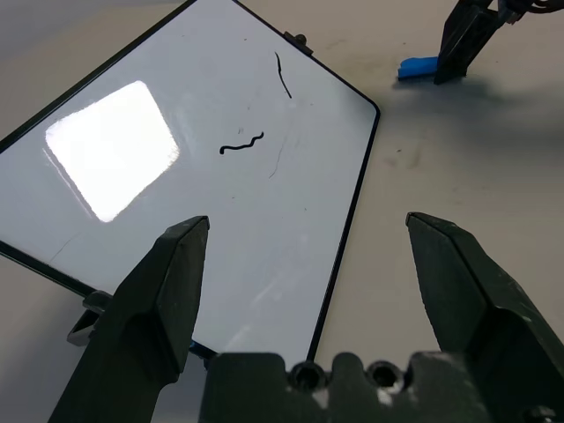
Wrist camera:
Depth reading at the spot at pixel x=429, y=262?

about 10.2 centimeters

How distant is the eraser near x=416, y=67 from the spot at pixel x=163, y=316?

about 42.6 centimeters

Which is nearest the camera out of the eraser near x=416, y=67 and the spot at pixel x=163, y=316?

the spot at pixel x=163, y=316

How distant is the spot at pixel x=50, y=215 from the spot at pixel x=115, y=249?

about 3.6 centimeters

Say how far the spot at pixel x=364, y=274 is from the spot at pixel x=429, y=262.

about 15.4 centimeters

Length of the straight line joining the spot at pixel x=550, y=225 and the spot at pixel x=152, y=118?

about 29.1 centimeters

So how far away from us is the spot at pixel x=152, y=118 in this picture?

about 23.2 centimeters

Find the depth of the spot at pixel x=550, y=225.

about 25.1 centimeters

